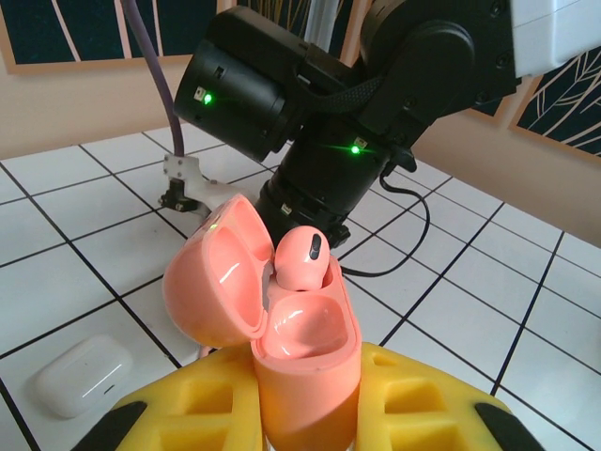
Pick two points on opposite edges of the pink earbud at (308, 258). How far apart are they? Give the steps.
Physical size ~ 1.5 cm
Endpoints: (274, 258), (329, 258)
Size in the image = 329 - 274 = 55 px
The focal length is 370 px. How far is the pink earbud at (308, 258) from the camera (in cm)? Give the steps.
Distance = focal length * physical size / size in the image = 370 * 1.5 / 55 = 10.1 cm
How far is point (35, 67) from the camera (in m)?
0.465
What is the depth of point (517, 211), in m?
0.632
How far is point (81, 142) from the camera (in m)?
0.554
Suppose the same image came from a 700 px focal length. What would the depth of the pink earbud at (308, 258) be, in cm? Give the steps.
Distance = focal length * physical size / size in the image = 700 * 1.5 / 55 = 19.1 cm
